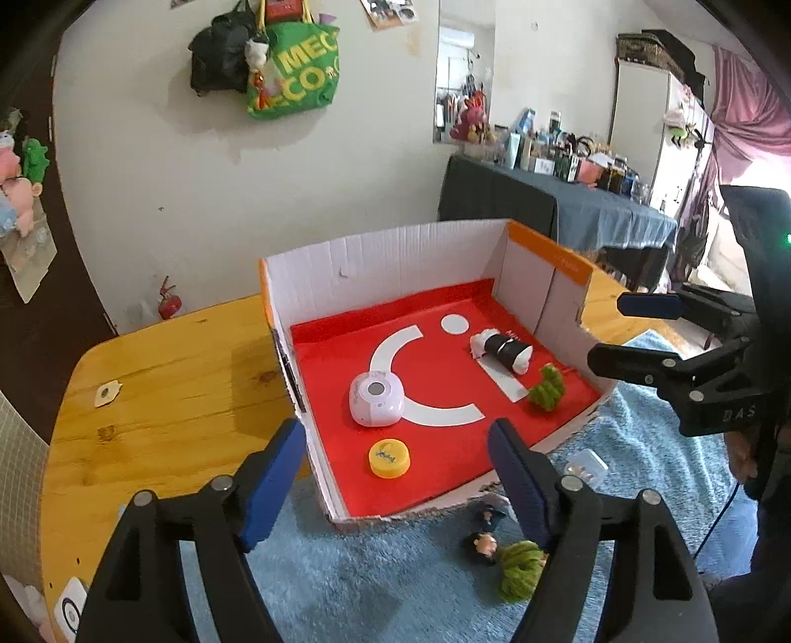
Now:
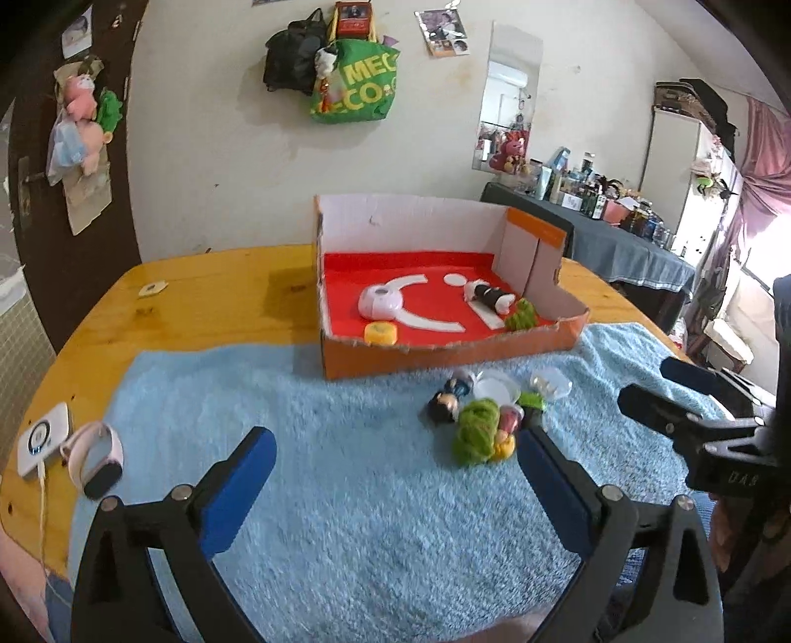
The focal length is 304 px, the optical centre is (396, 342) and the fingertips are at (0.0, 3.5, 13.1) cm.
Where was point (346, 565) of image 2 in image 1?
out of view
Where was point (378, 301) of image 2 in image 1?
[377, 407]
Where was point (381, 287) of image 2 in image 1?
[375, 378]
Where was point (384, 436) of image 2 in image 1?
[423, 592]
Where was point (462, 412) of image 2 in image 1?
[504, 559]
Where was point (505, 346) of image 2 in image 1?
[536, 445]
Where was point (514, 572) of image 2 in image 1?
out of view
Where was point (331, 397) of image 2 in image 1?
[353, 557]
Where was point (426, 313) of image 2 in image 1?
[434, 399]
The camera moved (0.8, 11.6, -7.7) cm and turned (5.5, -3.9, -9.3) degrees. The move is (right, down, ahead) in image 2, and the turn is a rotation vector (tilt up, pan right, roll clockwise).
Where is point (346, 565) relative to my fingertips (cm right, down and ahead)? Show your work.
Same point in image 1: out of view, so can't triangulate
Estimated depth ≈ 13.9 cm
Right of the camera ≈ -2.8 cm
Down from the camera ≈ 12.8 cm
Offset = (right, down, depth) - fingertips = (-2.8, 12.8, 13.9) - (0.0, 3.5, 13.1) = (-2.8, 9.3, 0.8) cm
If I closed now, would that point be between the fingertips? no
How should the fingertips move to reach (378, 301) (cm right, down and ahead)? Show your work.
Same point in image 1: (377, 407)
Lens distortion: small
Without the rotation = (377, 407) rotated by (-5.5, 3.9, 9.3) degrees = (385, 436)
Parallax in y = 436 - 301 = 135 px
Pixels from centre = 436 - 342 = 94 px
Depth = (focal length × move down - pixels from centre × move ahead) / parallax = (304 × 11.6 - 94 × (-7.7)) / 135 = (3526.4 - (-723.8)) / 135 = 4250.2 / 135 = 31.5 cm
Right of the camera = (x - centre x) × depth / focal length = (378 - 396) × 31.5 / 304 = -1.9 cm
Down from the camera = (y - centre y) × depth / focal length = (301 - 342) × 31.5 / 304 = -4.2 cm
Offset = (right, down, depth) - fingertips = (-1.9, -4.2, 31.5) - (0.0, 3.5, 13.1) = (-1.9, -7.7, 18.4) cm
If I closed now, would that point be between the fingertips? no
